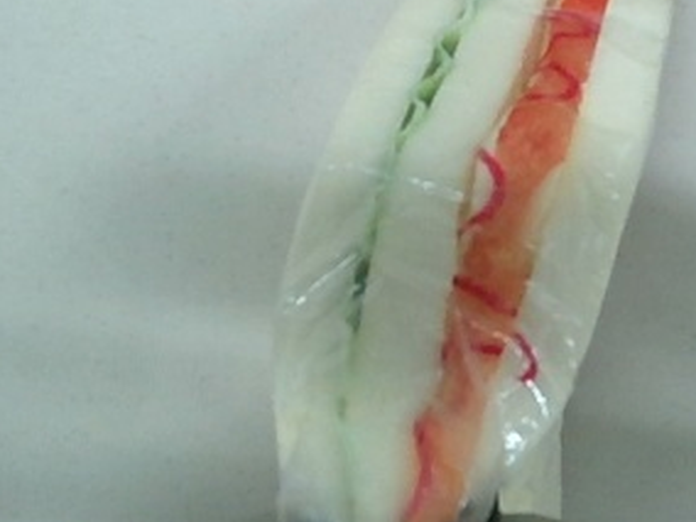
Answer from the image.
Q: If you measured straight from the sandwich at pixel (x=471, y=278) to the spot at (x=300, y=3) with a ruler, what would you get? Give it in centimetres. Answer "null" if you can't see it.
A: 10
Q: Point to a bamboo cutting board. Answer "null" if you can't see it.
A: null
